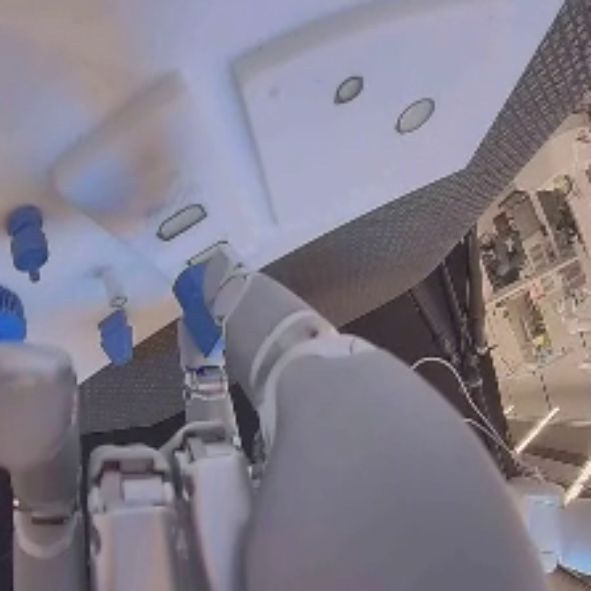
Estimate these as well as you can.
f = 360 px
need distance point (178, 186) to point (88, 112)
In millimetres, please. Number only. 47
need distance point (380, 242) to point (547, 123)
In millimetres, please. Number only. 180
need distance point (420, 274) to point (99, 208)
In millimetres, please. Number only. 544
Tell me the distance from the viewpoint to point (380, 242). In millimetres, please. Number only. 361
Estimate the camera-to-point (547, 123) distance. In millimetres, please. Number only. 247
